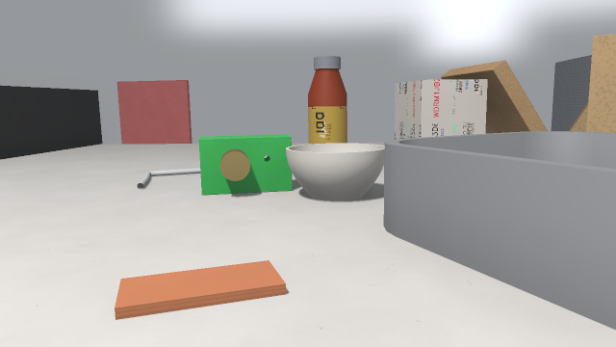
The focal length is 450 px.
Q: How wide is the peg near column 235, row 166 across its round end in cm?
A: 3cm
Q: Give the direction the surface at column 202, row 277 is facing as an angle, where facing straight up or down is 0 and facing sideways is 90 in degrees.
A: 0 deg
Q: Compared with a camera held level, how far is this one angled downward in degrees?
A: 9 deg
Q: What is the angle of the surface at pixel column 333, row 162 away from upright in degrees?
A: 9 deg
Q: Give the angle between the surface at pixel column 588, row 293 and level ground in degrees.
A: 90 deg
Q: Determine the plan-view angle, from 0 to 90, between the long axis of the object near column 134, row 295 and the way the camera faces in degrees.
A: 72 deg
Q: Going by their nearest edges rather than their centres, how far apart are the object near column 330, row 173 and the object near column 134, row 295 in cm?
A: 15cm
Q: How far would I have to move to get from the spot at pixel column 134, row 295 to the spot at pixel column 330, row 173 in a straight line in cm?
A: 21cm
